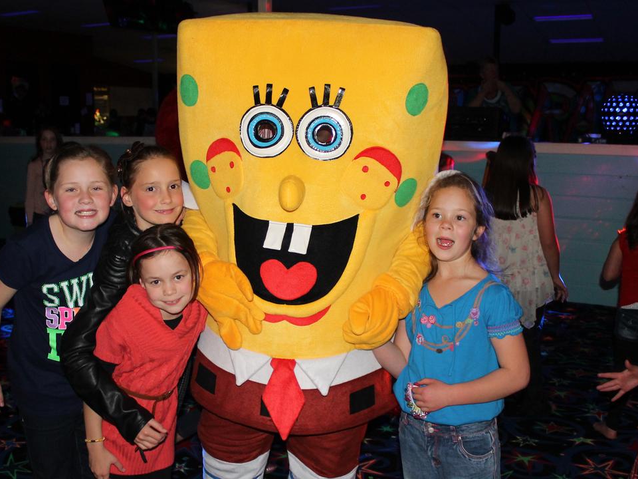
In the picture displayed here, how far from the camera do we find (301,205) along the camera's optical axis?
5.77 feet

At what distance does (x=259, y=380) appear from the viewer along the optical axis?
184 centimetres

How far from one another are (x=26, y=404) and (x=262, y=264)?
2.64 ft

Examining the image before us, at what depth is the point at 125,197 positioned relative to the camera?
6.26 feet

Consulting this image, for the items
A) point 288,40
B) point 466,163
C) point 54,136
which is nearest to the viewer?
point 288,40

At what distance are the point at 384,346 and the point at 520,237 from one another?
156cm

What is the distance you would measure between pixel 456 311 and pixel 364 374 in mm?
339

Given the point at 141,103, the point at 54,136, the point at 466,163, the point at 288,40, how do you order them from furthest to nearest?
the point at 141,103 → the point at 466,163 → the point at 54,136 → the point at 288,40

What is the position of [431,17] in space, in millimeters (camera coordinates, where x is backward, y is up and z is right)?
(-11610, 3719, 1884)

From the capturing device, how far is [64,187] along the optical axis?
1.79m

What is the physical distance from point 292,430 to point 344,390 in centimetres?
18

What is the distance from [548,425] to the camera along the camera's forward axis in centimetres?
350

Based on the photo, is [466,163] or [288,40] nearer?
[288,40]

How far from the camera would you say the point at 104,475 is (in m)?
1.76

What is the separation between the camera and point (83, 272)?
74.9 inches

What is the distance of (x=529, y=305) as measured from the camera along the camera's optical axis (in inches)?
124

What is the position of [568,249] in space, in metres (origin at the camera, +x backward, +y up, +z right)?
(-5.68, -0.08, 2.02)

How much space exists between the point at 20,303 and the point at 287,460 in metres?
1.58

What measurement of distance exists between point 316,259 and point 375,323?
22cm

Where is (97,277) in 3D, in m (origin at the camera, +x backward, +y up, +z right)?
(-1.79, -0.10, -0.59)

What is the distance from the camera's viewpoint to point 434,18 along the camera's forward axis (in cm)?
1171

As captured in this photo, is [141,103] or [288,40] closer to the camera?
[288,40]

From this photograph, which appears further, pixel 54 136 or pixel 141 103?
pixel 141 103
